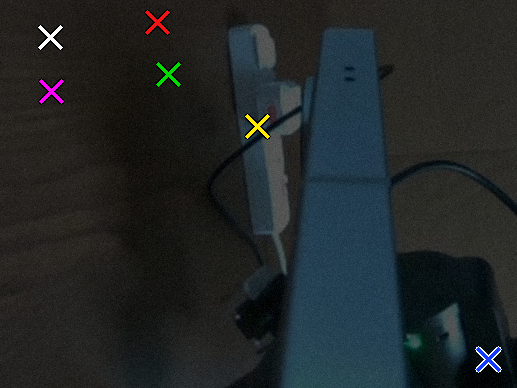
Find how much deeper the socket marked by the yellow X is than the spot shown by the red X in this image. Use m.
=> roughly 0.127 m
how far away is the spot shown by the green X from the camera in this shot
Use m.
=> roughly 0.452 m
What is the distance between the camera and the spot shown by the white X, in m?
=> roughly 0.332 m
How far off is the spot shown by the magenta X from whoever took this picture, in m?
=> roughly 0.333 m
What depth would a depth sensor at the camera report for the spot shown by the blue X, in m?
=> roughly 0.289 m
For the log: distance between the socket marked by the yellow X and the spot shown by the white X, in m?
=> roughly 0.261 m
